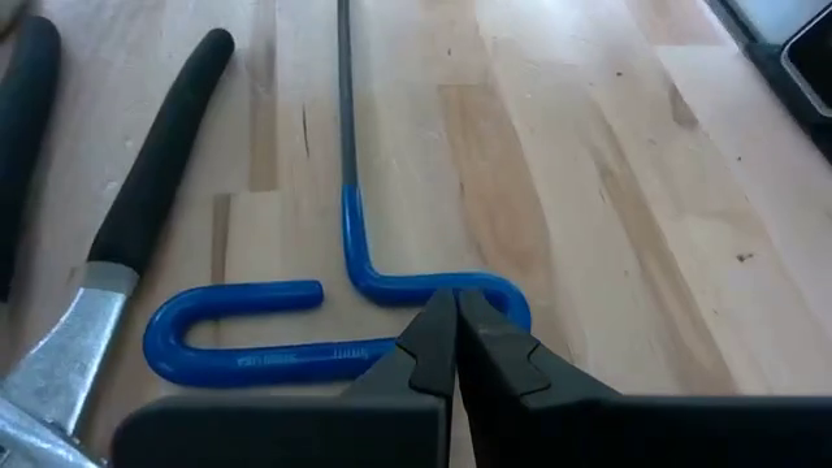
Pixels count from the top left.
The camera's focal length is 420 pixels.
[request] You're looking through the wrist camera. How would you move to aim straight at the blue-handled hex key at (x=250, y=367)?
1. left: 0.053 metres and down: 0.013 metres
2. right: 0.053 metres and down: 0.013 metres
[reply] 1
[request] Ignoring left-right and up-down, how far ahead of the fingers along the gripper's pointing direction is the blue handle at (x=501, y=287)?
[reply] 0.018 metres.
[request] Before grasping the blue handle at (x=501, y=287), does the gripper need to go left?
1. Yes
2. No
[reply] 2
[request] camera to the blue-handled hex key at (x=250, y=367) distance pls
1. 0.065 metres
2. 0.108 metres
[reply] 2
